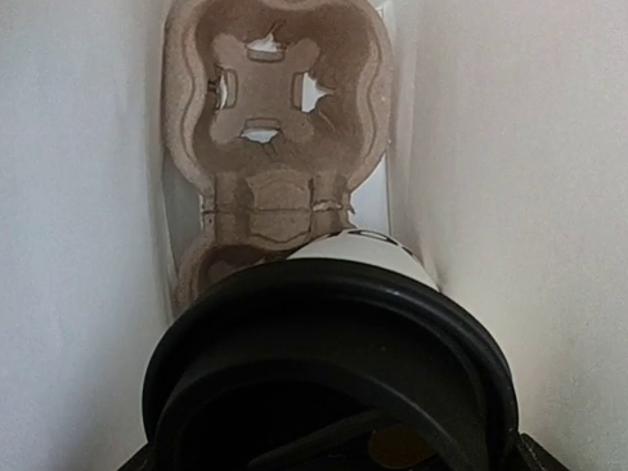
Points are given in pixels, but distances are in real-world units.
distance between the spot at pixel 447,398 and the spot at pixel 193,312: 0.050 m.
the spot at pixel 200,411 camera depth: 0.071 m.
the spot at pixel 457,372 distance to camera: 0.076 m.
